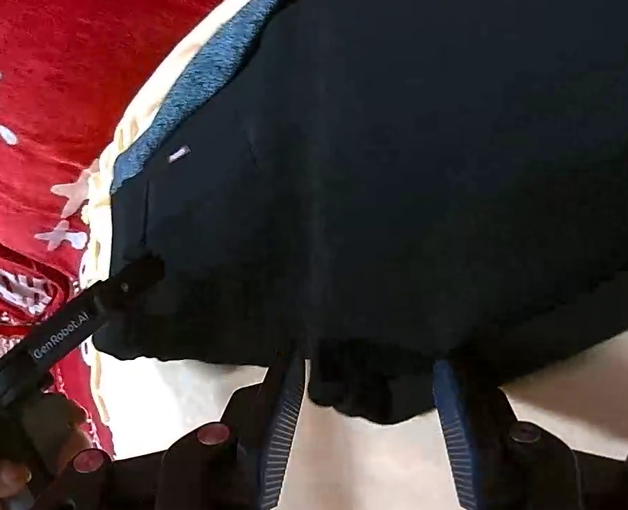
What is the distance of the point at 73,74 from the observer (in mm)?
333

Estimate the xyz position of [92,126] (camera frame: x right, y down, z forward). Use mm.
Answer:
(-243, -135, 403)

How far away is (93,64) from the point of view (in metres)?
0.325

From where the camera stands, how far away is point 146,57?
0.326m

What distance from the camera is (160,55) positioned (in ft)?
1.075

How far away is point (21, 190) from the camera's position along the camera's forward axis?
0.508 meters

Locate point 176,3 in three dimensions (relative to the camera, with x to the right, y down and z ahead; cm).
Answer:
(-11.3, -19.3, 27.9)

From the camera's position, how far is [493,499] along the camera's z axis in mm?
61

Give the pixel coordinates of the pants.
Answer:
[517, 84]

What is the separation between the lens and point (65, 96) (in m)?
0.357

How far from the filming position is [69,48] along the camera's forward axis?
0.307m
